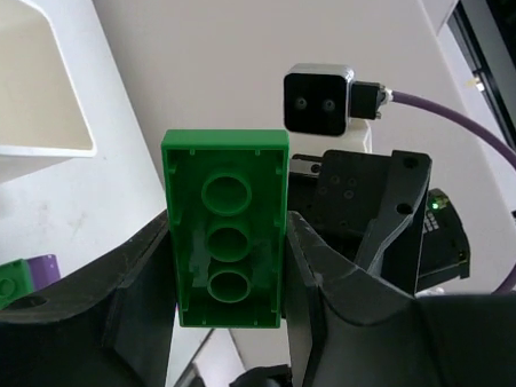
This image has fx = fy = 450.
| the green rectangular plastic brick at column 225, row 175 width estimate | 3.1 cm |
| distance camera to the green rectangular plastic brick at column 225, row 175 | 11.5 cm |
